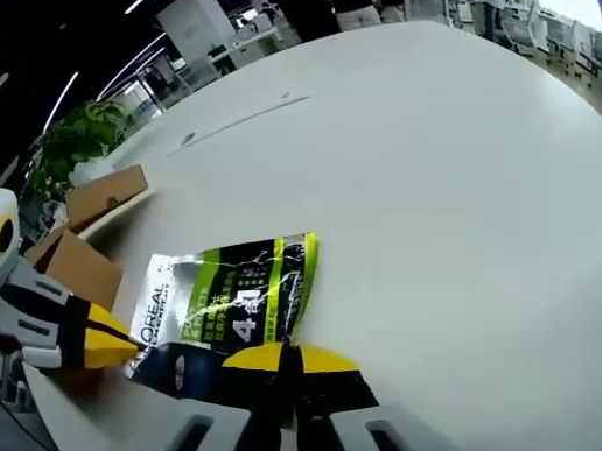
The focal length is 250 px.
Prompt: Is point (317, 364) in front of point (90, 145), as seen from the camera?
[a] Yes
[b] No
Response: a

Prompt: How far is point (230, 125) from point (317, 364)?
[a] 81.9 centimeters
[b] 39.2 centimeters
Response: b

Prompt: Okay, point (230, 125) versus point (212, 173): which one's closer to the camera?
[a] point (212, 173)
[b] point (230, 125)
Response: a

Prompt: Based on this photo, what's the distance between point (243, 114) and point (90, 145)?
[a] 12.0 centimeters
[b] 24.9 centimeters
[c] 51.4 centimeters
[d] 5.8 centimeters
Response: c

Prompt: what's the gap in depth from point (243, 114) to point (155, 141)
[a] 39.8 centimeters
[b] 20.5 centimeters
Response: b

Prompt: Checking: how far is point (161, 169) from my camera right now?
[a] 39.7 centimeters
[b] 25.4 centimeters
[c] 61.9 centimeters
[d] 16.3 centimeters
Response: a

